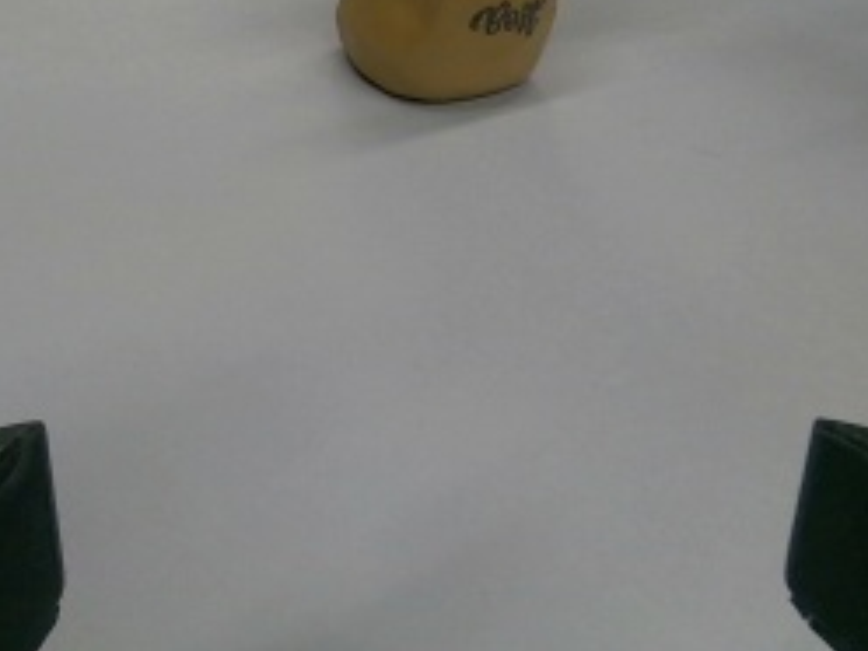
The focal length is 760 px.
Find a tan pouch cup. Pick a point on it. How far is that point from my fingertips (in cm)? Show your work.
Where the fingertips would meet: pixel (408, 453), depth: about 11.4 cm
Tan pouch cup: pixel (442, 40), depth: about 27.3 cm
Forward = object depth - fingertip depth = 27.3 - 11.4 = 15.9 cm
Right of the fingertips: about 2.6 cm
Down from the fingertips: about -13.9 cm
Distance = sqrt(forward^2 + right^2 + down^2) = sqrt(15.9^2 + 2.6^2 + (-13.9)^2) = 21.3 cm
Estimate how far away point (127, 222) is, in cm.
22.5
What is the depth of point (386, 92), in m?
0.297
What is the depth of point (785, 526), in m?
0.177
